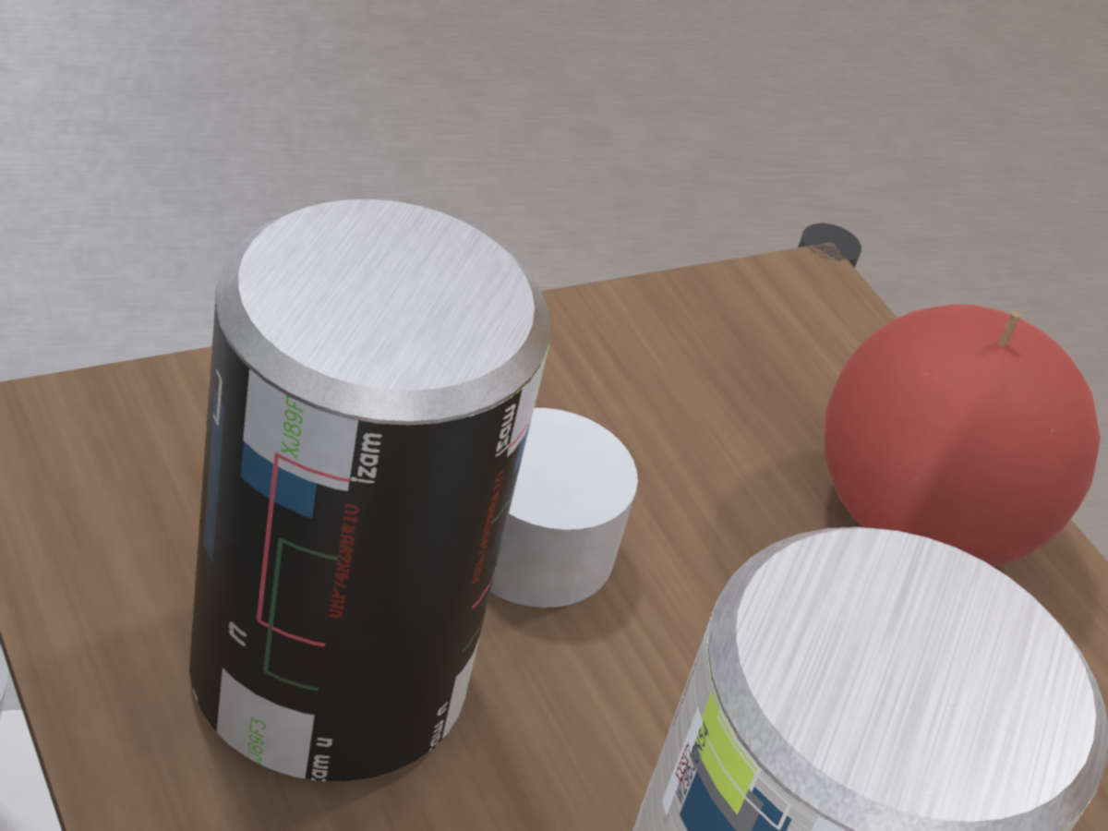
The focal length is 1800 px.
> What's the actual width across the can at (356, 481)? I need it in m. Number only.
0.064
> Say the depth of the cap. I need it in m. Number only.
0.446
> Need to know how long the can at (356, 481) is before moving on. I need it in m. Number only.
0.132
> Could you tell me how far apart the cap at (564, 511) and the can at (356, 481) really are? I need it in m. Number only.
0.113
